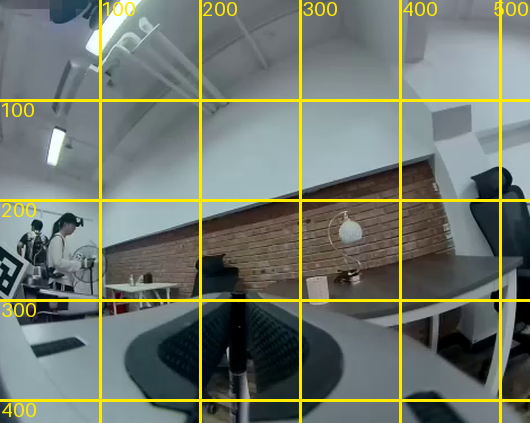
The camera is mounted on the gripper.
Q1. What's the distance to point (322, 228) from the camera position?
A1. 1.33 metres

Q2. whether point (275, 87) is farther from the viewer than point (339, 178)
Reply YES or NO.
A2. YES

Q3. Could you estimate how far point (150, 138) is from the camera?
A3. 2.45 metres

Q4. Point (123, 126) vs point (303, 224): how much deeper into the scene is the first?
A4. 0.68 metres

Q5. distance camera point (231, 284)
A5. 1.32 metres

